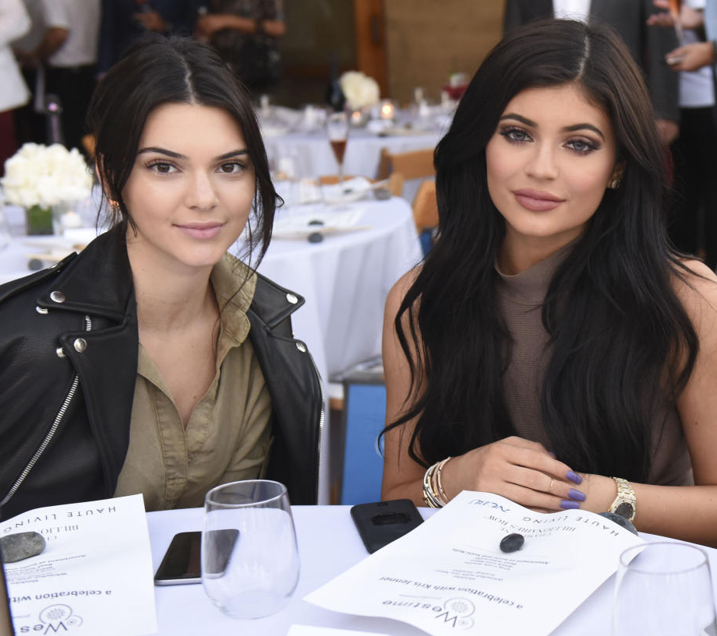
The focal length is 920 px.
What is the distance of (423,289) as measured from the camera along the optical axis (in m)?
1.78

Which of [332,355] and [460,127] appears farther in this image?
[332,355]

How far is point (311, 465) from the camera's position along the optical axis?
1838 mm

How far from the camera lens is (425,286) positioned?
5.84 feet

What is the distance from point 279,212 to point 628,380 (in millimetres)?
1815

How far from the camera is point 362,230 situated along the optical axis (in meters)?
2.95

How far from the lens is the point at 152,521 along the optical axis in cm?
130

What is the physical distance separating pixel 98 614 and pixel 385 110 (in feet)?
15.4

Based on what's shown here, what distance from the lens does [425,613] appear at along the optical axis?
3.20 feet

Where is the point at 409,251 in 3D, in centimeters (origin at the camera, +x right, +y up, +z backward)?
(18, 23, -315)

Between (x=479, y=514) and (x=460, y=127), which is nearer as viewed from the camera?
(x=479, y=514)

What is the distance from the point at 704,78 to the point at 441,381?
10.5ft

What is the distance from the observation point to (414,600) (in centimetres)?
100

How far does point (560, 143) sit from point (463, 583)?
878 mm

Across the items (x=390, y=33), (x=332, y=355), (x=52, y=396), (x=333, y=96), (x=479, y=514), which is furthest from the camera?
(x=390, y=33)

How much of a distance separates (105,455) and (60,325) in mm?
237

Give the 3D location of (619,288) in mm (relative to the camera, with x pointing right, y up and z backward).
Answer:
(471, 53, -1647)

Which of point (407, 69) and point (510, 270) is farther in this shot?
point (407, 69)

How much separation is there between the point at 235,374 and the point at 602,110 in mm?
851

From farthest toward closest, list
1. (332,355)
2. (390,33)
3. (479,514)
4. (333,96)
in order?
1. (390,33)
2. (333,96)
3. (332,355)
4. (479,514)

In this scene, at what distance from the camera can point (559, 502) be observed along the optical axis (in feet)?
4.39

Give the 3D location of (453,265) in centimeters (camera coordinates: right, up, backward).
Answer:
(19, 10, -180)

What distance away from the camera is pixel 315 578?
1117 mm
